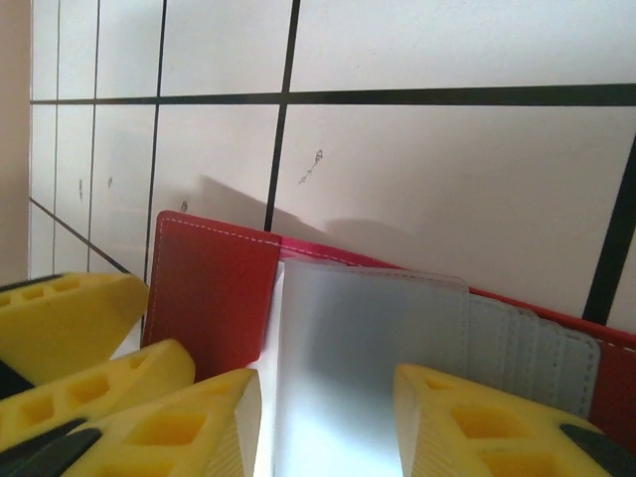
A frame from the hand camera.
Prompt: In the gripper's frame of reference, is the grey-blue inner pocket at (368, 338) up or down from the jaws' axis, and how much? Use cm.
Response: 0.8 cm up

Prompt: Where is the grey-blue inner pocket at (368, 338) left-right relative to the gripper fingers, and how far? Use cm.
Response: 1.0 cm to the right

